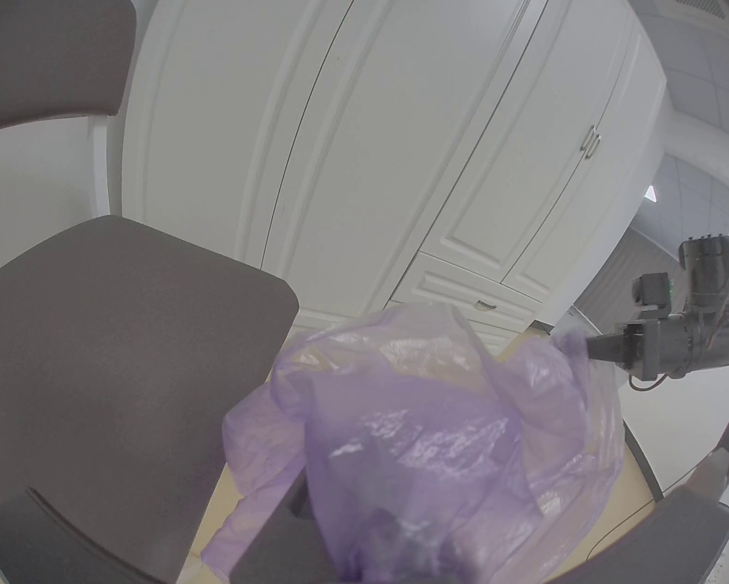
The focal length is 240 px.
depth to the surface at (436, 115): 465 millimeters
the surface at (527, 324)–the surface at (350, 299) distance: 904 millimeters
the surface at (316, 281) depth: 672 millimeters
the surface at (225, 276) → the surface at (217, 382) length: 151 millimeters
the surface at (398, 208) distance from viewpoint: 589 millimeters
